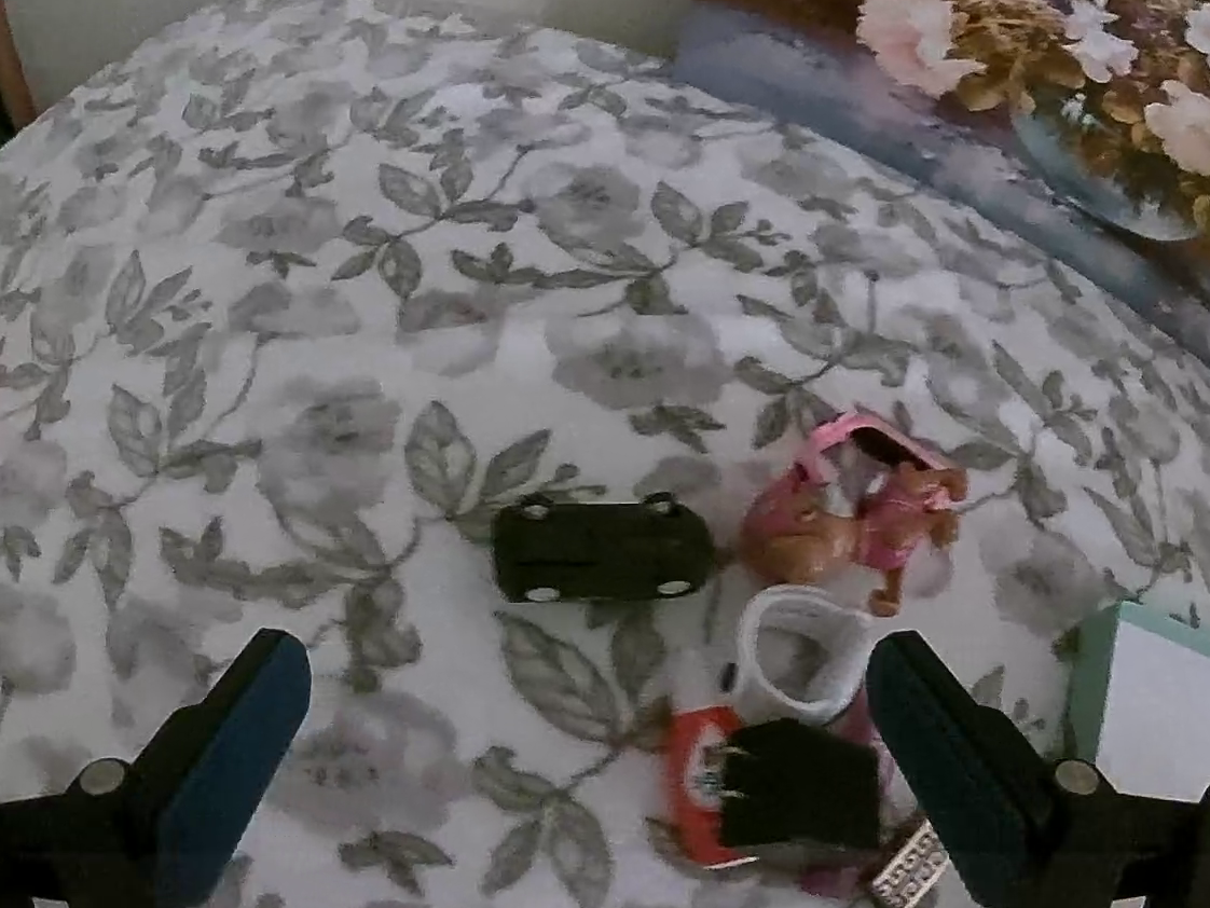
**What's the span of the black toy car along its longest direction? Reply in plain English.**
That's around 3.0 in.

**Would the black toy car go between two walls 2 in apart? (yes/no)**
yes

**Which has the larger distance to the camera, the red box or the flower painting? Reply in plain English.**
The flower painting lies farther out.

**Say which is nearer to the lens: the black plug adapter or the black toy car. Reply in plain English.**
the black plug adapter

